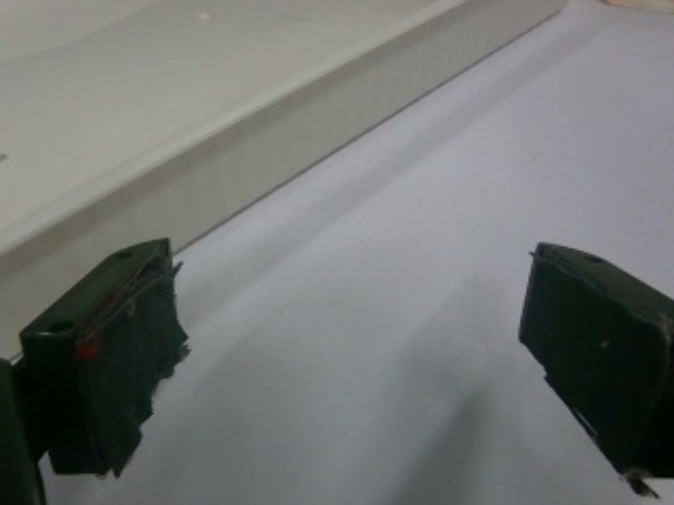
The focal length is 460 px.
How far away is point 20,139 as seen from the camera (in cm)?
15.5

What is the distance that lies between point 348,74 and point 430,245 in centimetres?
5.7

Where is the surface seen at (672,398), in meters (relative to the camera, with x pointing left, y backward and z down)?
(-0.047, -0.067, 0.021)

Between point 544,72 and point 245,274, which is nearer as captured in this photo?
point 245,274

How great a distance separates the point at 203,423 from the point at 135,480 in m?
0.02

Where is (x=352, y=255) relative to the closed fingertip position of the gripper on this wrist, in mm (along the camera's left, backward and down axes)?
(-2, -22, -7)

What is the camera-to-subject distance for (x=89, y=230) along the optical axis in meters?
0.10

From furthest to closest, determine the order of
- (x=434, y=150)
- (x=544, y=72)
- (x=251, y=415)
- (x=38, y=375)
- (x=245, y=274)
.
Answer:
(x=544, y=72), (x=434, y=150), (x=245, y=274), (x=251, y=415), (x=38, y=375)

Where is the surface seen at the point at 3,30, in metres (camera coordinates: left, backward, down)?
(0.149, -0.194, -0.100)

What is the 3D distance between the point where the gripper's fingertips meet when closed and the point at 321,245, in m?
0.03

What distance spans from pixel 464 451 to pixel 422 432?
0.01 metres

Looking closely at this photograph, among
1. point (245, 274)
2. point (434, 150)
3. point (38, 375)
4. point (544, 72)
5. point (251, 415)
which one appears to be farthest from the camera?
point (544, 72)

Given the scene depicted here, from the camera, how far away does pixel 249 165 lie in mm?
131

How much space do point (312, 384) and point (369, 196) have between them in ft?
0.21

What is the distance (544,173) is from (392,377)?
93 millimetres

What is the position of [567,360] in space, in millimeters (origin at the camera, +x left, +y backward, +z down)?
(-41, -84, 19)

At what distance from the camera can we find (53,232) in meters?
0.10

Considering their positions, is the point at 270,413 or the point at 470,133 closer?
the point at 270,413

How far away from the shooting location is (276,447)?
0.10 meters

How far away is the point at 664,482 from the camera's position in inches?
3.57

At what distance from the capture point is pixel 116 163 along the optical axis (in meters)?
0.15

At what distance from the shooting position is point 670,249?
0.475 feet

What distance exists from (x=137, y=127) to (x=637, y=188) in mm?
174

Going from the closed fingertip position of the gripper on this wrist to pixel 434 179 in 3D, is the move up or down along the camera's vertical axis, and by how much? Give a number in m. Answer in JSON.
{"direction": "up", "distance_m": 0.032}

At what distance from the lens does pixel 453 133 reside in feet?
0.56

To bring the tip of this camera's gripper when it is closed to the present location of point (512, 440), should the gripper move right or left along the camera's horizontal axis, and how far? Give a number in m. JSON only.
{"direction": "right", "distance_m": 0.039}

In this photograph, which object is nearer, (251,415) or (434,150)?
(251,415)
